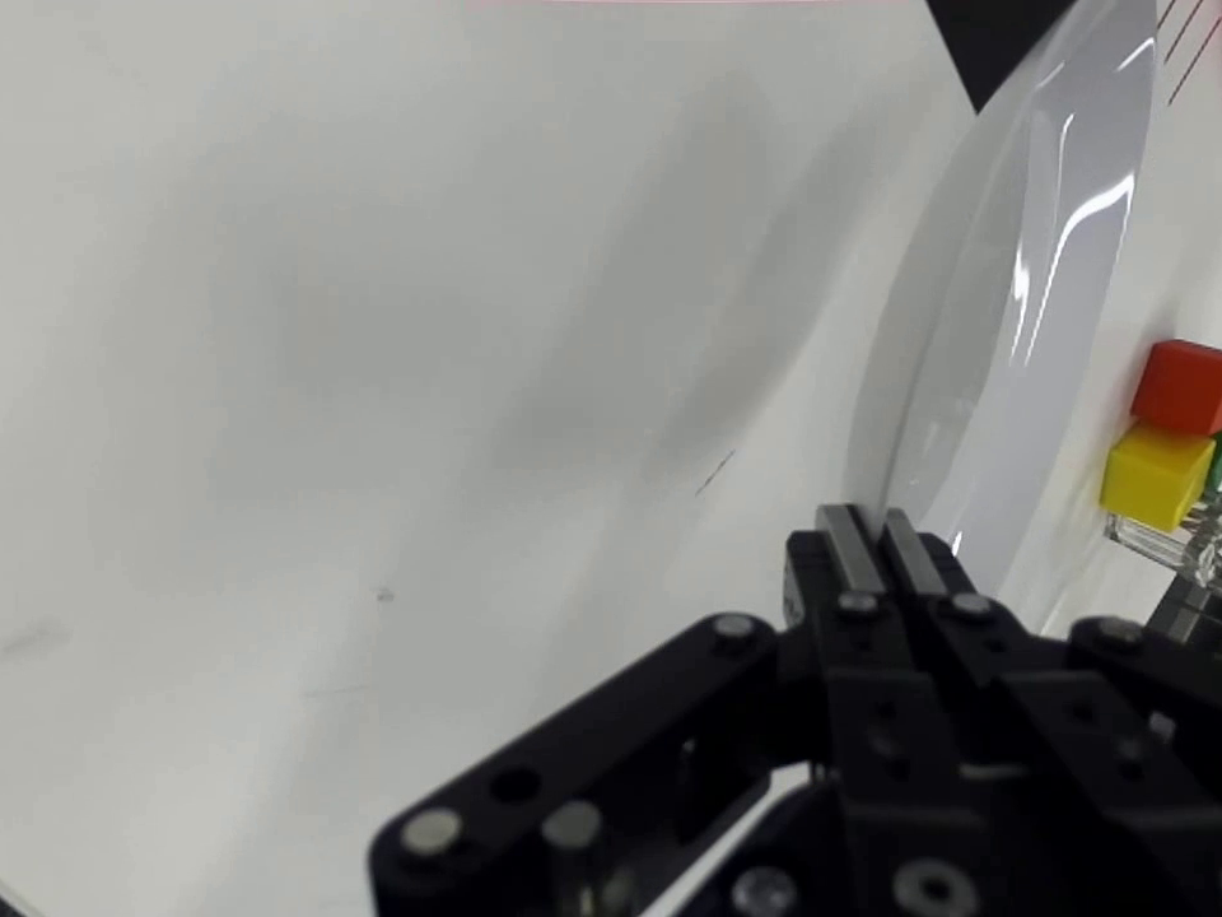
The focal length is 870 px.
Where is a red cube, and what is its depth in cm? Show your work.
Location: (1194, 377)
Endpoints: (1176, 432), (1204, 346)
Apparent size = √((1204 - 1176)² + (432 - 346)²) = 90 px
Physical size ≈ 5.7 cm
Distance from the camera = focal length × physical size / apparent size = 870 × 5.7 / 90 = 55.1 cm
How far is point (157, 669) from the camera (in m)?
0.179
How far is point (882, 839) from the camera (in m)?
0.075
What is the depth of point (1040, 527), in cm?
54.0
